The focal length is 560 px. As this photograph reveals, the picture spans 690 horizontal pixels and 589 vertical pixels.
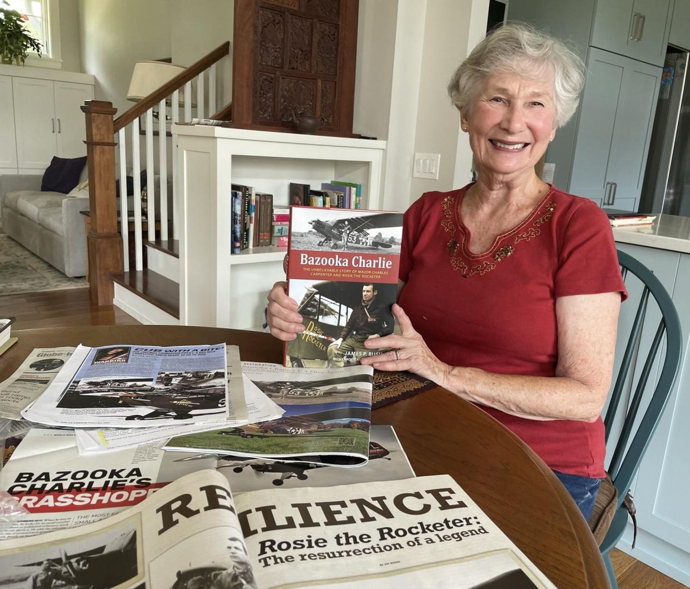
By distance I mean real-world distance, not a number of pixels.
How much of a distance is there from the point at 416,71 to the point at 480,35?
0.34m

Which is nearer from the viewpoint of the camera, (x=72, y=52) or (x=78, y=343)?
(x=78, y=343)

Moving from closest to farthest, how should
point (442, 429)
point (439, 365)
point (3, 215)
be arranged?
point (442, 429) → point (439, 365) → point (3, 215)

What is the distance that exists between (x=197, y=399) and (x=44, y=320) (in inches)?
118

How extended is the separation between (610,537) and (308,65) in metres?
2.31

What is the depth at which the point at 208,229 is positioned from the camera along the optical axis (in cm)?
249

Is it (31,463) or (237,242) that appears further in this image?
(237,242)

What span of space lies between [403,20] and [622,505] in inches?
90.3

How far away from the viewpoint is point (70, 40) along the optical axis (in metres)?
7.64

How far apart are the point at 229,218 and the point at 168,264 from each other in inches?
57.5

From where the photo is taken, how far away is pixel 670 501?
1.66m

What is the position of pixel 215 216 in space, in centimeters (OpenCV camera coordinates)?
(-55, -33, 240)

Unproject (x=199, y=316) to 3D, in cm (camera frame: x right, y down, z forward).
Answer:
(-69, 10, 265)

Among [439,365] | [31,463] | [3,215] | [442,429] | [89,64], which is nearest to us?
[31,463]

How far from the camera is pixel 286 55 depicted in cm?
253

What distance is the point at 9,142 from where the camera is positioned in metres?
6.90

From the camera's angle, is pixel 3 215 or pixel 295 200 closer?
pixel 295 200

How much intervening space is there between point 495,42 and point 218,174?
1.43m

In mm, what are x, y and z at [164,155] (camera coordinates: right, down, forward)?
(-1236, -949, 3844)

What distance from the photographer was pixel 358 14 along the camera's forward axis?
275cm

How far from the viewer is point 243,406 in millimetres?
793

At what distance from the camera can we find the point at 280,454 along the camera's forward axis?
0.67m

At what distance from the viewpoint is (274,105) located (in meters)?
2.55
